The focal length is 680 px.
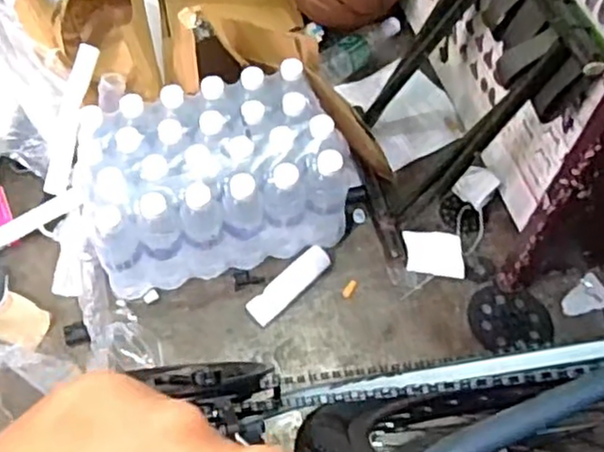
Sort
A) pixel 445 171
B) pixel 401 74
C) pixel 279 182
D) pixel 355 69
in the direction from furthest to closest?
pixel 355 69
pixel 401 74
pixel 445 171
pixel 279 182

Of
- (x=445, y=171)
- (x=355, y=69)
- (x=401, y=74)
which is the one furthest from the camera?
(x=355, y=69)

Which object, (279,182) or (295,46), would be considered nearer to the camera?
(279,182)

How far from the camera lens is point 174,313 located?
3.475ft

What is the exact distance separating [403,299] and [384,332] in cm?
6.2

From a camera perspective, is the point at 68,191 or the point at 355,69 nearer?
the point at 68,191

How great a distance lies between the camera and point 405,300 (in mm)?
1094

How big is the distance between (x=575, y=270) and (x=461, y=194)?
20.2cm

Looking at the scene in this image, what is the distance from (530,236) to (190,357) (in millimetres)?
511

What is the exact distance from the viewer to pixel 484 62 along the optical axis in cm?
113.0

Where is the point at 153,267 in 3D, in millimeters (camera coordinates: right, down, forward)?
(-232, 65, 1043)

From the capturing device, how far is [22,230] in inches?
42.68

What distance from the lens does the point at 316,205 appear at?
0.988 metres

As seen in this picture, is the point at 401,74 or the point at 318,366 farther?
the point at 401,74

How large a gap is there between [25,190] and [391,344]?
2.174 feet

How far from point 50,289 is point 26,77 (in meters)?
0.350

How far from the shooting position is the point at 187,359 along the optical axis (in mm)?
1013

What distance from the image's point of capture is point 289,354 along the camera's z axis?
1028 mm

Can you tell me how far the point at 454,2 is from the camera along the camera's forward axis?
104.4 cm

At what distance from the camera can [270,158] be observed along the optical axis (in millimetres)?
948

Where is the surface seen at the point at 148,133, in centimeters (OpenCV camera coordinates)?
(-22.9, -13.8, 98.2)

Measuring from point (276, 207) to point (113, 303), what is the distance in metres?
0.298

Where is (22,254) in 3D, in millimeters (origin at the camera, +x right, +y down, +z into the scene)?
(-465, 48, 1083)
